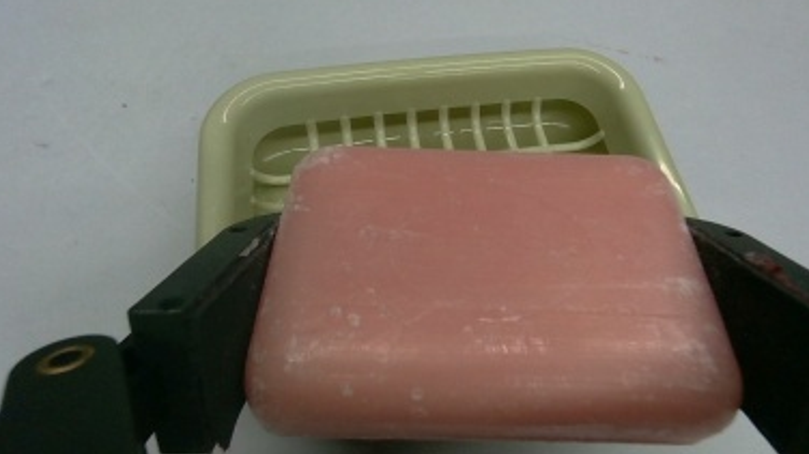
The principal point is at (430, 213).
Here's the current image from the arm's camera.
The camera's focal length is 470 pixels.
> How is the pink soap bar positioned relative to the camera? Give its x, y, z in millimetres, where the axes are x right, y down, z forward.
[8, 13, 66]
